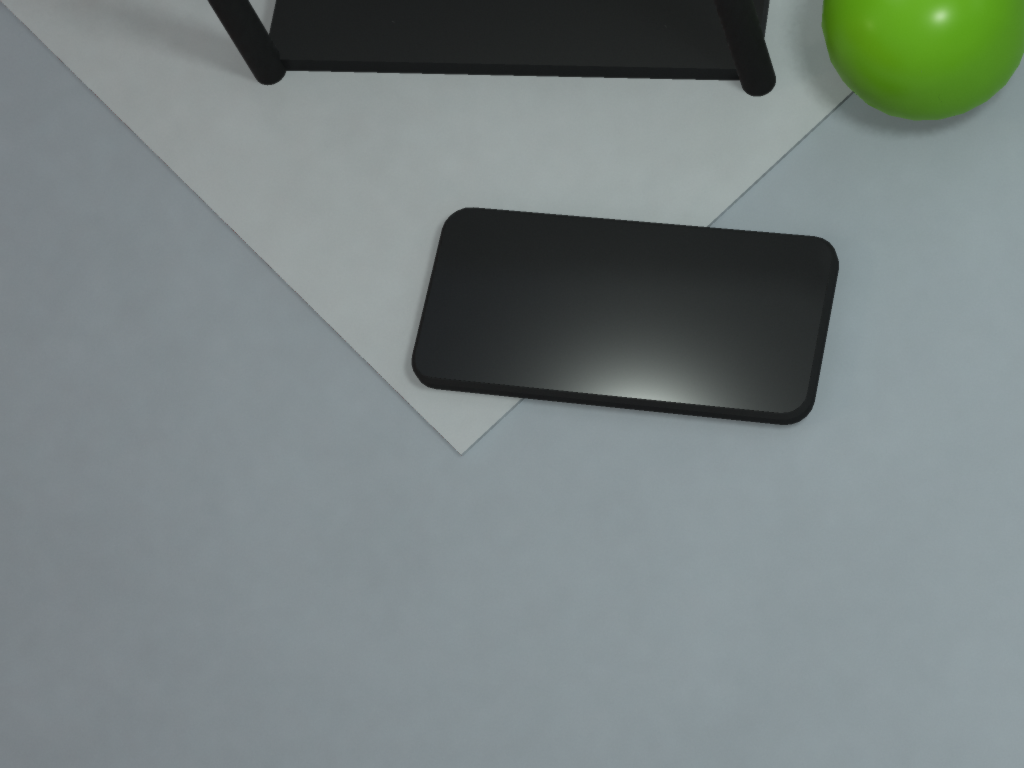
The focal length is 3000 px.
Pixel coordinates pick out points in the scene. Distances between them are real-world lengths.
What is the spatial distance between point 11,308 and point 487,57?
0.710 ft

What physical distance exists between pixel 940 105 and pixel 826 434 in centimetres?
12.8

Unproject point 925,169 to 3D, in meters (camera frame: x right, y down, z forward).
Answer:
(0.157, -0.081, 1.140)

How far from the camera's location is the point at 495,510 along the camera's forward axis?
3.688 ft

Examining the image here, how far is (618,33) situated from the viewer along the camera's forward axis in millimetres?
1183

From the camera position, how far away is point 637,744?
3.524 feet

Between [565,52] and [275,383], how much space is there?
174mm

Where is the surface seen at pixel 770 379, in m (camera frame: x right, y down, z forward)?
(0.095, -0.002, 1.109)

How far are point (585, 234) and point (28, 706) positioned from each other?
27.7 centimetres

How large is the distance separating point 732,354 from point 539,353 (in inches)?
2.91

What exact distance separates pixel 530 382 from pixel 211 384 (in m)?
0.132

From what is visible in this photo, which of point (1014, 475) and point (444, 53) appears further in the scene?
point (444, 53)

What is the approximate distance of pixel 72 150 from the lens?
1.234 meters

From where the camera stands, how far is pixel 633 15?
118.5 centimetres

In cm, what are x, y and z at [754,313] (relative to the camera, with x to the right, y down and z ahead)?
(9.0, -2.6, 112.1)

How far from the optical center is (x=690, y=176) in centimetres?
116.0

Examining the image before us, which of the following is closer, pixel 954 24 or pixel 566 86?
pixel 954 24

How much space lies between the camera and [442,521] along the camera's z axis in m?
1.127

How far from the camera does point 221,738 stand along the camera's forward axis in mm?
1112

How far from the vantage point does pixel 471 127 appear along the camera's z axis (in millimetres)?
1192

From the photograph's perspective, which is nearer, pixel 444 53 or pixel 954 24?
pixel 954 24
